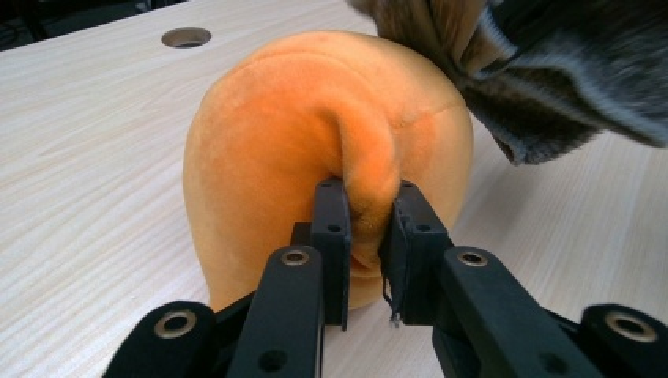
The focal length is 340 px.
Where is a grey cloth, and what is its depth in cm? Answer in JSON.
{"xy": [574, 85], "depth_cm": 12.8}
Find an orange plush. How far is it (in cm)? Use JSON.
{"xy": [334, 106], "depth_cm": 9.2}
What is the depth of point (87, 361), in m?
0.150
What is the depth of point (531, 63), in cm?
13.0
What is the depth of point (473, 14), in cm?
12.8
